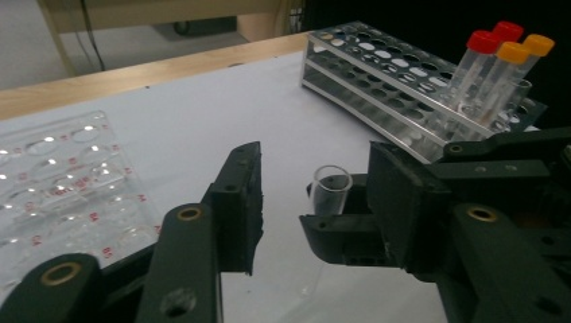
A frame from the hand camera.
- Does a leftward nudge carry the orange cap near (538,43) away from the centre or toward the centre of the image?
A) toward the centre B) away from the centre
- A
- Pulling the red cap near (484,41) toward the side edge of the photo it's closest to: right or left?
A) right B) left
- A
